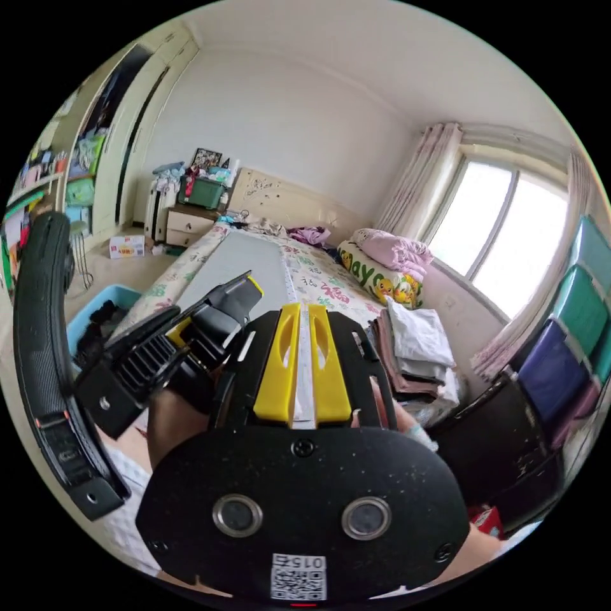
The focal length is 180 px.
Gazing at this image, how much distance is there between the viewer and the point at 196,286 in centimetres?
69.4

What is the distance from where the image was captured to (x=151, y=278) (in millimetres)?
1273

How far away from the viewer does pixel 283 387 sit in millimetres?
68

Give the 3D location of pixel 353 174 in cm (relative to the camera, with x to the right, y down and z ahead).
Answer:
(66.9, -195.2, 210.8)

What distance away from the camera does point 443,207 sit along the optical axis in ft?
5.637

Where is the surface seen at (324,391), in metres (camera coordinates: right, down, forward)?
(0.007, 0.032, 0.067)

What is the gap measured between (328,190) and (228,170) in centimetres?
137.0

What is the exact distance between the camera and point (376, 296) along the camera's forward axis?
154.2 cm

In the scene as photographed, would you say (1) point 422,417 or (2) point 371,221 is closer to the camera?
(1) point 422,417

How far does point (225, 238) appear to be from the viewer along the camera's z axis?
1300 mm

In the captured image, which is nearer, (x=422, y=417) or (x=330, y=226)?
(x=422, y=417)

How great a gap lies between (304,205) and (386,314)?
2.043 meters

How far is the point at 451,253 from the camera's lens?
1661 millimetres

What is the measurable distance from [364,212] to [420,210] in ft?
3.136

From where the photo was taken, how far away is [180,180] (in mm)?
1397

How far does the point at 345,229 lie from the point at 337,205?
0.388 meters

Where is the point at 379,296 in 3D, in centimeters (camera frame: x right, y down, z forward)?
(63.7, -11.8, 151.9)

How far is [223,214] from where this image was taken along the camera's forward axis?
1.760m

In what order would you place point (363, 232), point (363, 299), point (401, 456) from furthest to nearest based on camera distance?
1. point (363, 232)
2. point (363, 299)
3. point (401, 456)

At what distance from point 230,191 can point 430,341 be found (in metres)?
2.545

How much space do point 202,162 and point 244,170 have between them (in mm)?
589

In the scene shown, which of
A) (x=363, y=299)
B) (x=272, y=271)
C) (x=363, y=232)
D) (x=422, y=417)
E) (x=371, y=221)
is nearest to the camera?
(x=422, y=417)

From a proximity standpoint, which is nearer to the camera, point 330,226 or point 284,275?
point 284,275
